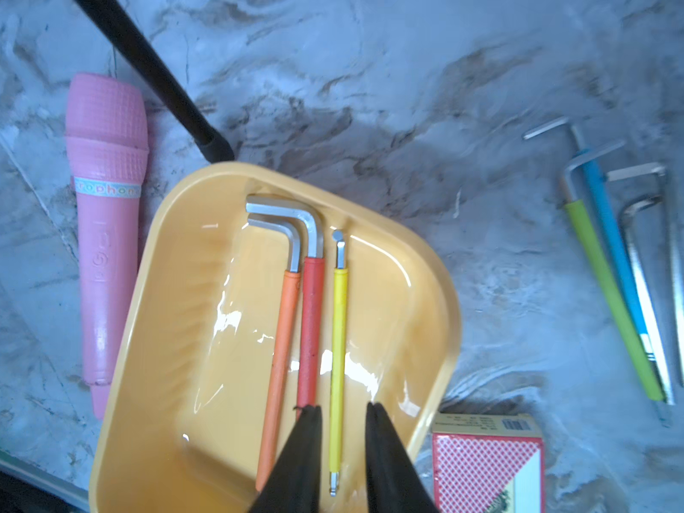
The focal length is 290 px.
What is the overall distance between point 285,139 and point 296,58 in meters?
0.049

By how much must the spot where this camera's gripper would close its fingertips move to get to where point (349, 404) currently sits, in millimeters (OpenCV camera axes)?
(4, 48, 110)

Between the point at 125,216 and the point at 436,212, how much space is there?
21.0cm

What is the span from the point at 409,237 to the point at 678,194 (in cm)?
16.8

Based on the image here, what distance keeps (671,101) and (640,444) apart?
0.192 meters

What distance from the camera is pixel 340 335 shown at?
7.70 inches

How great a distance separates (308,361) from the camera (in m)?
0.194

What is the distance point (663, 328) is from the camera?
0.560 ft

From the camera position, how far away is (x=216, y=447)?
0.228 metres

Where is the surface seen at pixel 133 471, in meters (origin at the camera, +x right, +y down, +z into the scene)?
(-0.138, 0.132, 0.191)

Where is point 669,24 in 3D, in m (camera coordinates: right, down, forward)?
(0.179, -0.118, 0.155)

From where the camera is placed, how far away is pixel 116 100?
0.588 feet

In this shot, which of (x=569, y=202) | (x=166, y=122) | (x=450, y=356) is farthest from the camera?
(x=166, y=122)

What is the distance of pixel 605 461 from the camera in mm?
184

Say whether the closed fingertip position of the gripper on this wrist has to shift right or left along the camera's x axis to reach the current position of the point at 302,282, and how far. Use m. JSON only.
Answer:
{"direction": "left", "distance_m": 0.029}

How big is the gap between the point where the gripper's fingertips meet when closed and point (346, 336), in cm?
10.5

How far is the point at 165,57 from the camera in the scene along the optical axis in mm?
207

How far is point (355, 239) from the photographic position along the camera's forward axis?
19.3cm

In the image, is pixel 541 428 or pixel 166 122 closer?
pixel 541 428

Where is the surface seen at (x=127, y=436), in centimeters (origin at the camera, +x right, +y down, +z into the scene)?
(-13.4, 10.5, 18.2)

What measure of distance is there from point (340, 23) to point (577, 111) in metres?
0.152

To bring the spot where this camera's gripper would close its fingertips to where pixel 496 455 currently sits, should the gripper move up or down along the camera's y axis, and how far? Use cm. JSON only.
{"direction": "down", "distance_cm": 6.3}

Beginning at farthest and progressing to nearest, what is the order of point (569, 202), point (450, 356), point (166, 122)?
point (166, 122)
point (569, 202)
point (450, 356)

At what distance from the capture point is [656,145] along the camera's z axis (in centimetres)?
16.2

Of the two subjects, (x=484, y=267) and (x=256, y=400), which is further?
(x=256, y=400)

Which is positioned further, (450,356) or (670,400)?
(670,400)

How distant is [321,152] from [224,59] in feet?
0.302
